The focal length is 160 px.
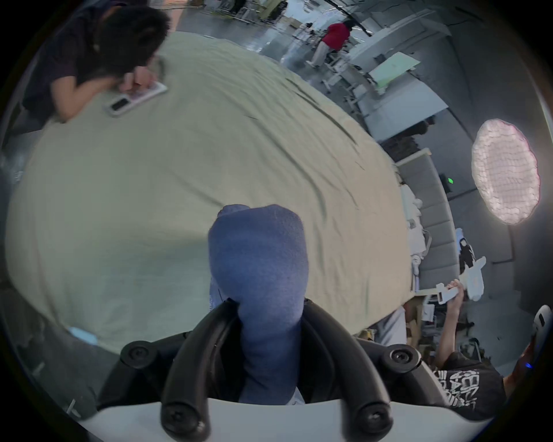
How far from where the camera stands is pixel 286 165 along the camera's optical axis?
39.6 cm

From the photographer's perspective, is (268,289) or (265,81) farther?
(265,81)

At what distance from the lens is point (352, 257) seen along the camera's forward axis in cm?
44.5

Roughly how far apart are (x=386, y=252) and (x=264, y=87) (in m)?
0.816

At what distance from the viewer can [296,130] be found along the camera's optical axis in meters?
0.467

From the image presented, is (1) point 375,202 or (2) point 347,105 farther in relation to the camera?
(2) point 347,105

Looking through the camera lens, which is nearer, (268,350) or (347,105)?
(268,350)

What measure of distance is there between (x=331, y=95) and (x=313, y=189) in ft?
10.069

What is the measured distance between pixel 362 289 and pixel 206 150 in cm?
56.7

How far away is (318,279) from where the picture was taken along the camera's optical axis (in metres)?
0.354

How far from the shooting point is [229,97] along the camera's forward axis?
1.194 feet

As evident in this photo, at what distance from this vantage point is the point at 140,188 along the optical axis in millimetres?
208

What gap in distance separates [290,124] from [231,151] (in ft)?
0.852

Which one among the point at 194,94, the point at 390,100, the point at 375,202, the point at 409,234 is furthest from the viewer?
the point at 390,100

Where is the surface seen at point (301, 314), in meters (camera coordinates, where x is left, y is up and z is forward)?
(-0.013, -0.049, 0.077)

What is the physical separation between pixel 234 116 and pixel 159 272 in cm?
38.5

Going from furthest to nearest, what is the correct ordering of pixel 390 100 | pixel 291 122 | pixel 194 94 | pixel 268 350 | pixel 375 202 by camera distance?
1. pixel 390 100
2. pixel 375 202
3. pixel 291 122
4. pixel 194 94
5. pixel 268 350

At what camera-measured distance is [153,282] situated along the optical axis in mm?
186

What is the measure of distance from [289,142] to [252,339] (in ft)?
1.518

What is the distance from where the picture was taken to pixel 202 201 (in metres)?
0.265

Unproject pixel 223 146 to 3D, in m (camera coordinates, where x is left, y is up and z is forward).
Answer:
(0.112, 0.161, 0.315)

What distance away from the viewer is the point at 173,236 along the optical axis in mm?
223

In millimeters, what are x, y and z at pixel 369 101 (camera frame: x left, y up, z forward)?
(-2298, 2961, 2875)
